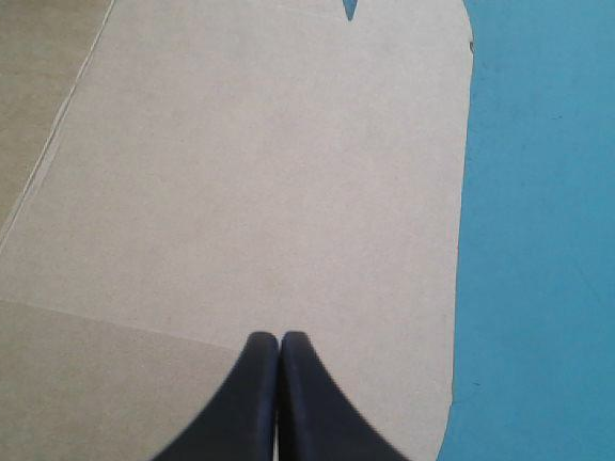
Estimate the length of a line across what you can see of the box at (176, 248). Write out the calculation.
Actual size ≈ 28.4 cm
Edges: (7, 238), (455, 265)
Size in pixels = sqrt((455 - 7)^2 + (265 - 238)^2) = 449 px
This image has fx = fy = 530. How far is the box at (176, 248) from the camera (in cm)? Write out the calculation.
Depth = focal length * actual size / size in pixels = 530 * 28.4 / 449 = 33.5 cm
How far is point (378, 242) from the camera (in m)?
0.34
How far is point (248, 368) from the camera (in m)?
0.10
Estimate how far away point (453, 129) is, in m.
0.39
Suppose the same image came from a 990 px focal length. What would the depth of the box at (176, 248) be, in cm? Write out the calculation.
Depth = focal length * actual size / size in pixels = 990 * 28.4 / 449 = 62.6 cm
